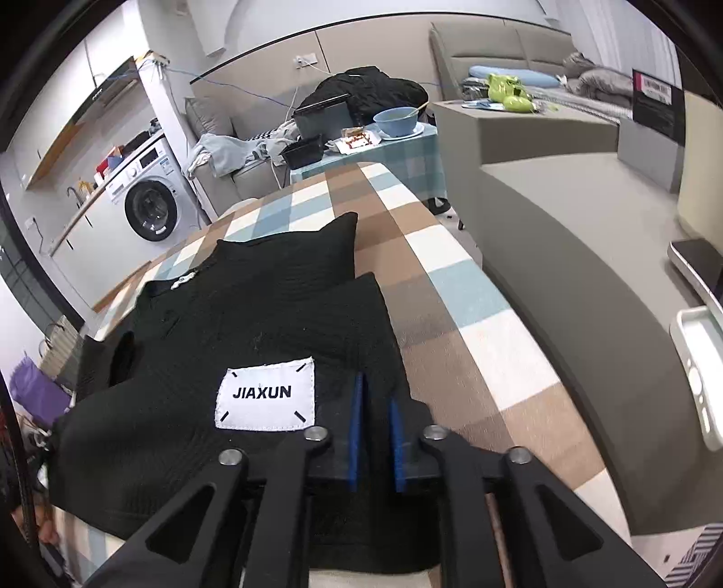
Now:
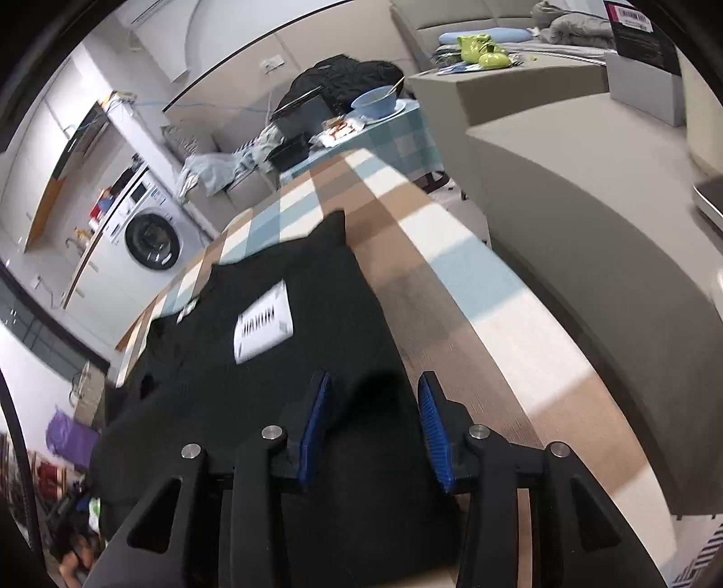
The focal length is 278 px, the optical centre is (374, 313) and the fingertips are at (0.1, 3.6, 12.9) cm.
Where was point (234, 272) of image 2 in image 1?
[239, 251]
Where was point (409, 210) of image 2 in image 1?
[416, 226]
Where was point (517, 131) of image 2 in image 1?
[528, 175]
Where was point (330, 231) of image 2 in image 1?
[342, 230]
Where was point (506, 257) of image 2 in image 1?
[496, 283]
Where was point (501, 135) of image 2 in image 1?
[514, 175]
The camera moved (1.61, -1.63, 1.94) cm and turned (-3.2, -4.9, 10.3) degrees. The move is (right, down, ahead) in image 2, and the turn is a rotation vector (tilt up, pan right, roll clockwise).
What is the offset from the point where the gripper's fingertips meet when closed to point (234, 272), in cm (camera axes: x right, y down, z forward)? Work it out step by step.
Match in image 1: (239, 251)
Lens distortion: large, but it mostly cancels out here
With the camera's turn undone = (239, 251) rotated by (3.2, 4.9, -10.3) degrees = (256, 260)
Disparity in x = 256 − 234 = 22 px
Pixels from centre = 256 − 374 = -118 px
Depth = (focal length × move right − pixels from centre × move ahead) ÷ disparity = (278 × 1.61 − (-118) × 1.94) ÷ 22 = (447.58 − (-228.92)) ÷ 22 = 676.5 ÷ 22 = 30.8 cm
Right of the camera ≈ -17.2 cm
Down from the camera ≈ -5.0 cm
Offset = (right, down, depth) − fingertips = (-17.2, -5.0, 30.8) − (0.1, 3.6, 12.9) = (-17.3, -8.6, 17.9) cm
Would the fingertips close on that exact spot? no
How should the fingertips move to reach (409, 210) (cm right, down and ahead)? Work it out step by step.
Match in image 1: (416, 226)
Lens distortion: small
With the camera's turn undone = (416, 226) rotated by (3.2, 4.9, -10.3) degrees = (423, 199)
Disparity in x = 423 − 409 = 14 px
Pixels from centre = 423 − 374 = 49 px
Depth = (focal length × move right − pixels from centre × move ahead) ÷ disparity = (278 × 1.61 − 49 × 1.94) ÷ 14 = (447.58 − 95.06) ÷ 14 = 352.52 ÷ 14 = 25.2 cm
Right of the camera ≈ 3.4 cm
Down from the camera ≈ -9.9 cm
Offset = (right, down, depth) − fingertips = (3.4, -9.9, 25.2) − (0.1, 3.6, 12.9) = (3.3, -13.5, 12.3) cm
Would the fingertips close on that exact spot? no
